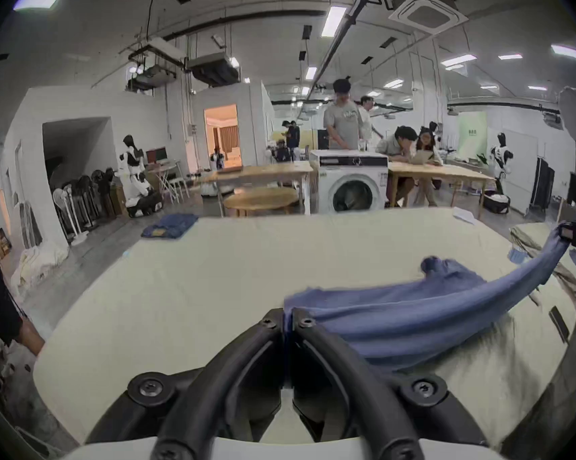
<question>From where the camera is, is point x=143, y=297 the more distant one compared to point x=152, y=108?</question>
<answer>no</answer>
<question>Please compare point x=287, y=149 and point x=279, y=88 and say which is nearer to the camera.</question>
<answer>point x=287, y=149</answer>
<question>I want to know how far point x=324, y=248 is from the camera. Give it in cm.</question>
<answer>70cm</answer>
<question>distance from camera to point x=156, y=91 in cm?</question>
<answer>389cm</answer>
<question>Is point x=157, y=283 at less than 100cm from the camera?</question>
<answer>yes</answer>
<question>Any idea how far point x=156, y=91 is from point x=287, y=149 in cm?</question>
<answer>520cm</answer>
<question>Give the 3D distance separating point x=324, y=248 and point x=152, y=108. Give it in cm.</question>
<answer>623cm</answer>
